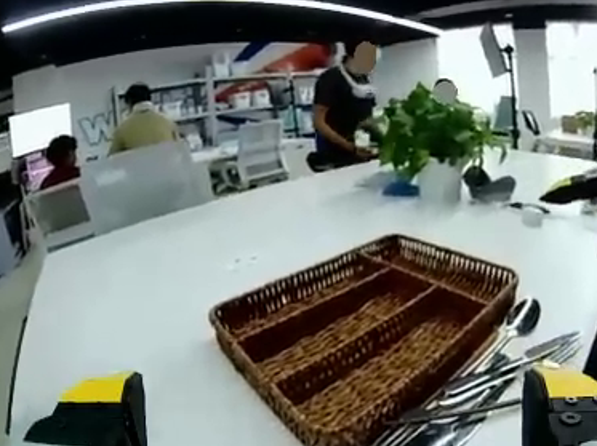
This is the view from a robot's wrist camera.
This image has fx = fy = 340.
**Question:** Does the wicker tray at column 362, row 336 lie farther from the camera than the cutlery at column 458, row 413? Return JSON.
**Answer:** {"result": true}

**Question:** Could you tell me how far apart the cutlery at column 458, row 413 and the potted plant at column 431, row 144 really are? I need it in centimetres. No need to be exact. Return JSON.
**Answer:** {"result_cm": 71}

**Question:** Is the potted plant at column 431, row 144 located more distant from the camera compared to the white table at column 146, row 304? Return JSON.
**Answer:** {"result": true}

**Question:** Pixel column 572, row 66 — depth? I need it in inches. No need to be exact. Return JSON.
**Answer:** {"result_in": 121}

